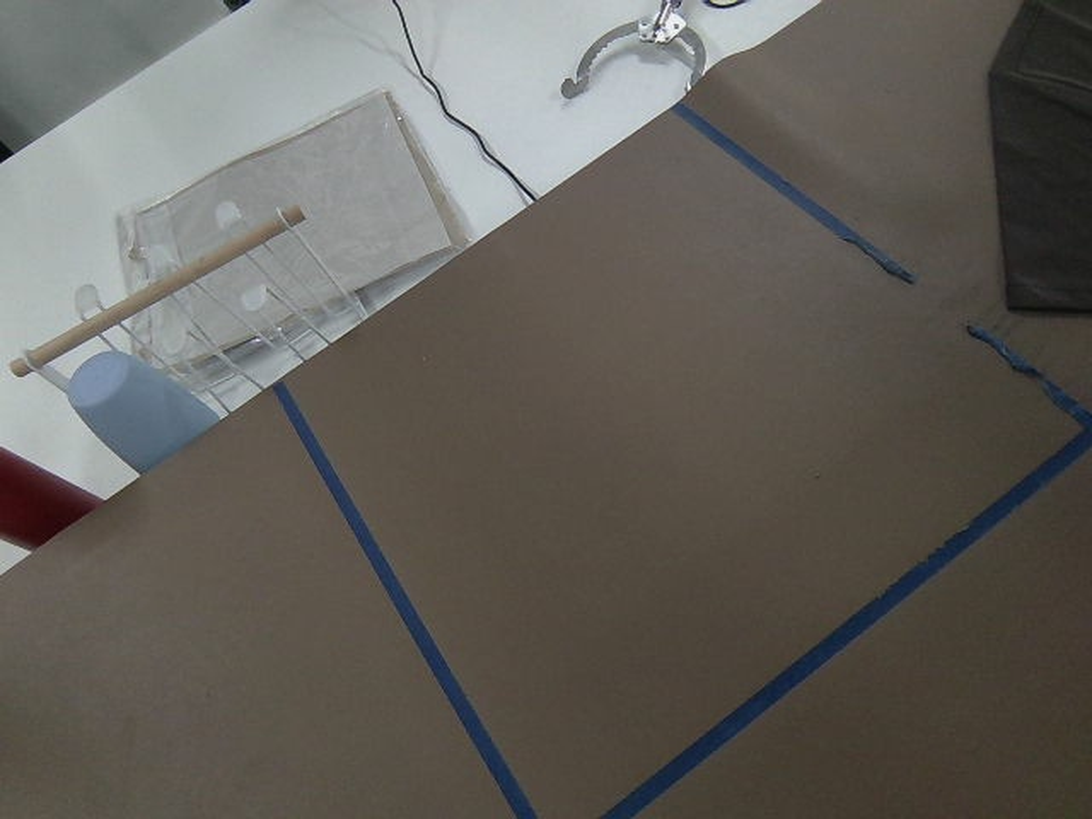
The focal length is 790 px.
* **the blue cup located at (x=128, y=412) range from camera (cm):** 60
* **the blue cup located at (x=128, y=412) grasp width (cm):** 7
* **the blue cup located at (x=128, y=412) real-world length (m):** 0.09
